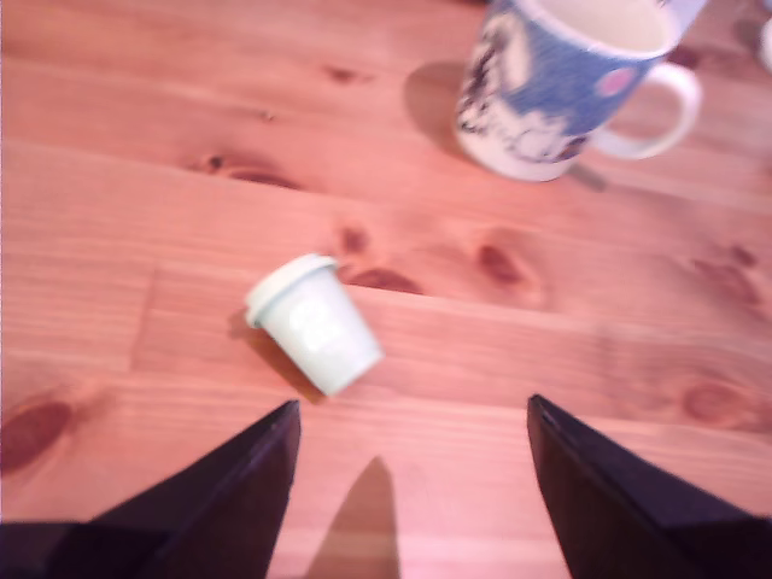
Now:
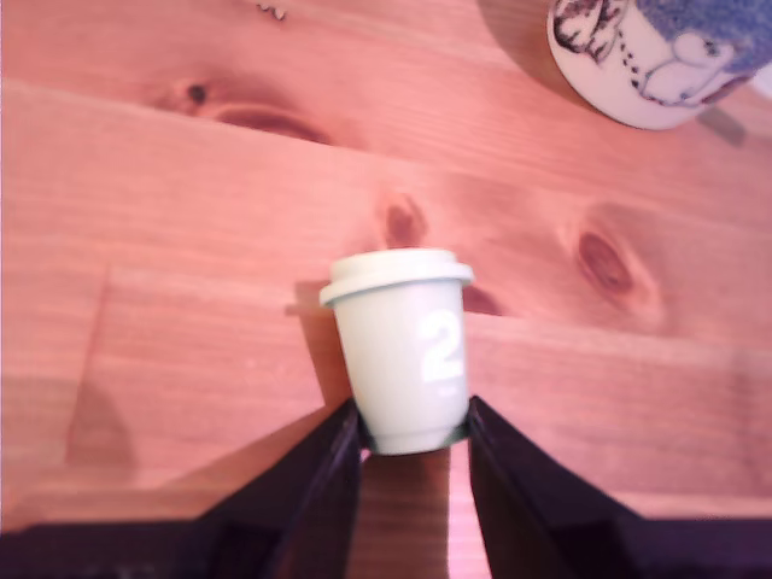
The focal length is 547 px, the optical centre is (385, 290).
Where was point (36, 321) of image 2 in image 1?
[113, 289]
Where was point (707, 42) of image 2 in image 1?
[546, 116]
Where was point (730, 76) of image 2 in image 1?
[570, 138]
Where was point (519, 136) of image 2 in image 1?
[435, 186]
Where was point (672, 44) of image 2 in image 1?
[523, 119]
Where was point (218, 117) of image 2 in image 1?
[230, 175]
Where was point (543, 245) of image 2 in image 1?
[453, 252]
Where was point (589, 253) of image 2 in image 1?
[486, 258]
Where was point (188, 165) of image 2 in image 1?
[209, 202]
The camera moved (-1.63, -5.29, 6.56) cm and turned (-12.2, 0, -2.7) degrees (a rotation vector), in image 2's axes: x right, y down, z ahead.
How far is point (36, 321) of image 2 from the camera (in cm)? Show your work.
Same point in image 1: (113, 289)
Lens distortion: small
Corrected for the turn = (113, 289) rotated by (12.2, 0, 2.7) degrees = (109, 157)
Disparity in y = 157 - 321 = -164 px
Pixels from centre = 157 - 290 = -133 px
Depth = (focal length * move down - pixels from centre * move ahead) / disparity = (547 * (-5.29) - (-133) * 6.56) / (-164) = (-2893.63 - (-872.48)) / (-164) = -2021.15 / (-164) = 12.3 cm
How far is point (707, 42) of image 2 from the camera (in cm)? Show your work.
Same point in image 1: (546, 116)
Lens distortion: small
Corrected for the turn = (546, 116) rotated by (12.2, 0, 2.7) degrees = (573, -15)
Disparity in x = 573 - 707 = -134 px
Pixels from centre = 573 - 385 = 188 px
Depth = (focal length * move right - pixels from centre * move ahead) / disparity = (547 * (-1.63) - 188 * 6.56) / (-134) = (-891.61 - 1233.28) / (-134) = -2124.89 / (-134) = 15.9 cm
